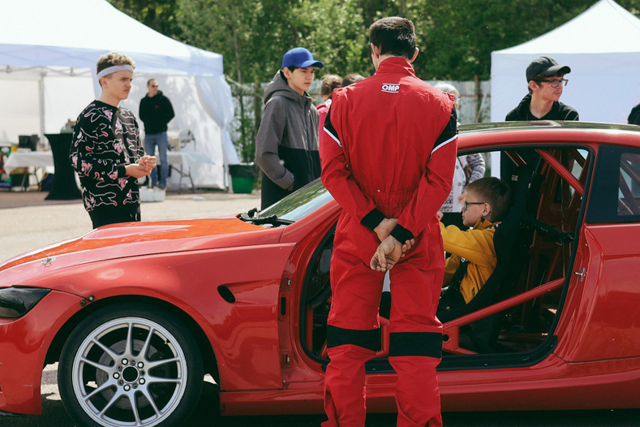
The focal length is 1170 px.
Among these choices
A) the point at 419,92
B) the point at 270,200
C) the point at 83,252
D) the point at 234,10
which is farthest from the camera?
the point at 234,10

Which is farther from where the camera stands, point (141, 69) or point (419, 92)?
point (141, 69)

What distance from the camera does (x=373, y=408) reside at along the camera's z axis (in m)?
5.20

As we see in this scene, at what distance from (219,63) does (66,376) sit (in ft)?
62.2

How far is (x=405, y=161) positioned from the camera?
15.1 feet

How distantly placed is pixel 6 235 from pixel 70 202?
20.2 feet

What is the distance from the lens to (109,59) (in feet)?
23.5

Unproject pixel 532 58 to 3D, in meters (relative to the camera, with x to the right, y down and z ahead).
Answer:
(3.65, -2.66, 19.88)

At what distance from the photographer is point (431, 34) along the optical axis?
35524 mm

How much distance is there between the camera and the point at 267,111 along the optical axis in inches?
330

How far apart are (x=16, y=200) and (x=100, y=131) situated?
15.8 m

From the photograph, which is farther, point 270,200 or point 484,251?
point 270,200

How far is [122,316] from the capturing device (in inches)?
204

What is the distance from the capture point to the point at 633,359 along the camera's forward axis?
515cm

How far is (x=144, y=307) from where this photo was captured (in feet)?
17.0

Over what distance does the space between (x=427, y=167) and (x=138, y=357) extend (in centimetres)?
160

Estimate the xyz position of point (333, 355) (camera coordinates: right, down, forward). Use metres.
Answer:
(0.06, 0.57, 4.72)

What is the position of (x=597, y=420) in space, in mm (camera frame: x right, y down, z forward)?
(1323, 988, 5567)

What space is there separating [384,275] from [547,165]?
1.28m

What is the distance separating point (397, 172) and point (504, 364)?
3.76 feet

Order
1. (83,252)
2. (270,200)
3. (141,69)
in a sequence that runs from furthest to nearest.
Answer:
(141,69), (270,200), (83,252)

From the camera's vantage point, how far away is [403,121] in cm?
458
